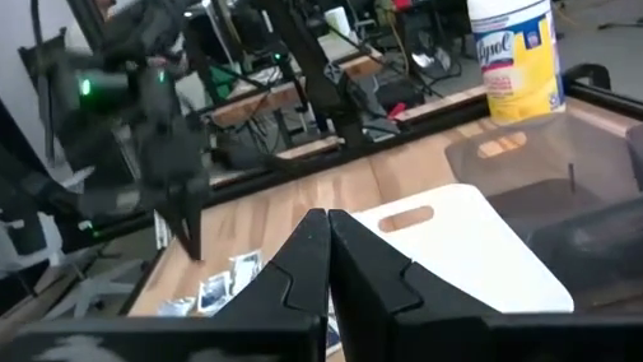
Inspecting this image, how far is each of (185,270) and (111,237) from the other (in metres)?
0.337

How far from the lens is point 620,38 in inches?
141.20

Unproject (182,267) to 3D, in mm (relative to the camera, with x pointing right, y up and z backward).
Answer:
(-212, -131, -627)

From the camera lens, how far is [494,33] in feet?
1.997

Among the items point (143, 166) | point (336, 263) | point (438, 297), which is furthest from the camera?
point (143, 166)

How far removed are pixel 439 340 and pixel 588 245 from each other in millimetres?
330

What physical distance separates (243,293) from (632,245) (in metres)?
0.357

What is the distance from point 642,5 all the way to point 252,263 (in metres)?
5.027

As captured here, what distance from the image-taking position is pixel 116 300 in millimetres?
2333

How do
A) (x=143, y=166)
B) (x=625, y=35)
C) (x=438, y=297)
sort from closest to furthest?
(x=438, y=297) → (x=143, y=166) → (x=625, y=35)

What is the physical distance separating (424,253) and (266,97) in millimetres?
1517

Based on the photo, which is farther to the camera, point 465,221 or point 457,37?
point 457,37

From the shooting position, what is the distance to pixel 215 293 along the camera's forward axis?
51.6 cm

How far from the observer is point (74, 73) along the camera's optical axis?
34.7 centimetres

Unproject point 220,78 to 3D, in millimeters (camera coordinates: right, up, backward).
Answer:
(-592, 602, -2376)

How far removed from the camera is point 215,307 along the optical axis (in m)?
0.499

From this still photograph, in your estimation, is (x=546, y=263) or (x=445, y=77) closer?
(x=546, y=263)

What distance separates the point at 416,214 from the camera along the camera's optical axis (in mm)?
431

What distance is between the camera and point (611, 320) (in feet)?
0.123

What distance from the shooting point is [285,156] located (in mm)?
898

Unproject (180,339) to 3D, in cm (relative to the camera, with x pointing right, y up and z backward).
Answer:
(-1.1, -1.3, -3.3)

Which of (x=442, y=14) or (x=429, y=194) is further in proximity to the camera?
(x=442, y=14)

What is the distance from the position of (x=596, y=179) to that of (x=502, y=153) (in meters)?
0.097
